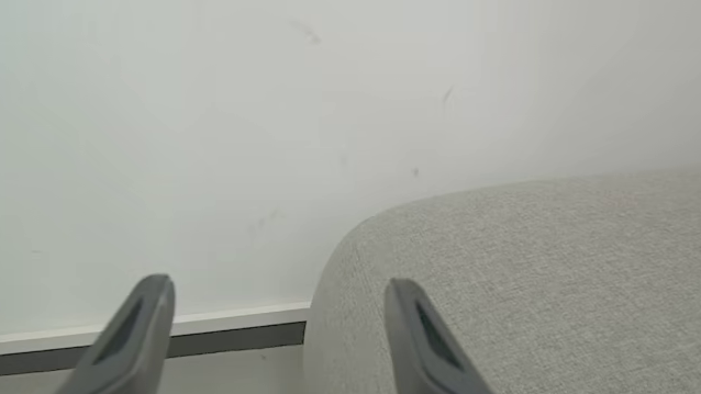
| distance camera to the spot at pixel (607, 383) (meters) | 0.247 |
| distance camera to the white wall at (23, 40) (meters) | 0.531 |
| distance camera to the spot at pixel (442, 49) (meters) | 0.631 |
